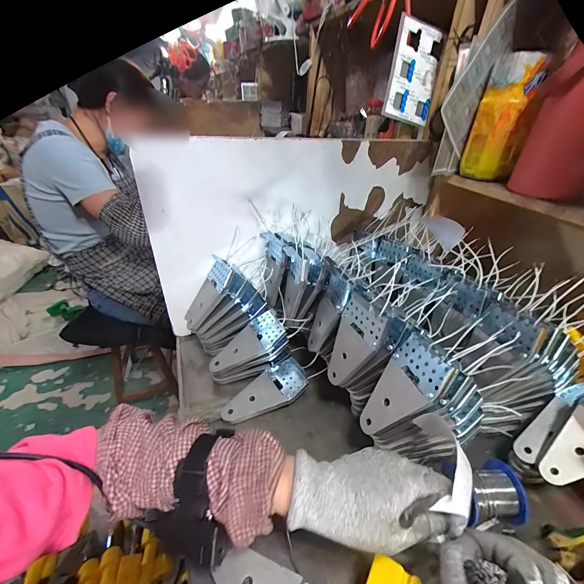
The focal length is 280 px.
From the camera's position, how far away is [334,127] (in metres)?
0.841

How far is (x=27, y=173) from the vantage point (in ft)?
2.484

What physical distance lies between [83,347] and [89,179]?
1.156m

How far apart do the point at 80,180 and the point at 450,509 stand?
1.012 meters

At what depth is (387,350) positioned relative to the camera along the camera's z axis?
0.356 metres

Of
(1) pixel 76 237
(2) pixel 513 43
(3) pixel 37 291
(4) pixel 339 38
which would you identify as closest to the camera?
(2) pixel 513 43

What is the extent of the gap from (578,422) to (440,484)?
223 millimetres

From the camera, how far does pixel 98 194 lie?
76.8 centimetres

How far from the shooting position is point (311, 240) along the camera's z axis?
0.559 m

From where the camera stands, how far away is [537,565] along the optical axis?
21.7 cm

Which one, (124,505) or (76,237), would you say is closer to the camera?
(124,505)

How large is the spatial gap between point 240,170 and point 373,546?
48.6 centimetres

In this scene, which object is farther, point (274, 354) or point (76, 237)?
point (76, 237)

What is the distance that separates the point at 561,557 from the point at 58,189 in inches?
46.21

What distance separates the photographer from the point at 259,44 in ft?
3.703

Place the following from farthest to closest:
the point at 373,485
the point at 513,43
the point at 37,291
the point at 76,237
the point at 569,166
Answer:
the point at 37,291 → the point at 76,237 → the point at 513,43 → the point at 569,166 → the point at 373,485

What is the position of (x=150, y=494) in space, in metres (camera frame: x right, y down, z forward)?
(-0.135, 0.194, 0.271)

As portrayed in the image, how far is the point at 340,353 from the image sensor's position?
0.392m

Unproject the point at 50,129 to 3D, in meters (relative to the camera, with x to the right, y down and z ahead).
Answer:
(-0.647, -0.436, 0.759)

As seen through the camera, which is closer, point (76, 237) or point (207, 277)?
point (207, 277)

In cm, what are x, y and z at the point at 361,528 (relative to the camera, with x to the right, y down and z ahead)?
(5.7, 19.5, 23.4)

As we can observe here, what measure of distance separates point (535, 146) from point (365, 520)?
514 millimetres

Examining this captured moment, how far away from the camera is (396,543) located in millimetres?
233
